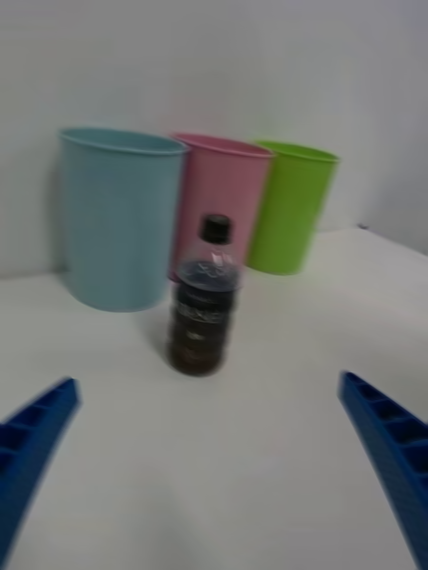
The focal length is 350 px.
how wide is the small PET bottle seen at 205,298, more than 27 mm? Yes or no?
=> yes
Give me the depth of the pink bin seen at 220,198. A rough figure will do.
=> About 514 mm.
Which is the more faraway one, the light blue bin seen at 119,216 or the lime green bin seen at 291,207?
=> That's the lime green bin.
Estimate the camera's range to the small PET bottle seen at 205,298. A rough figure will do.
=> The camera is 353 mm from the small PET bottle seen at 205,298.
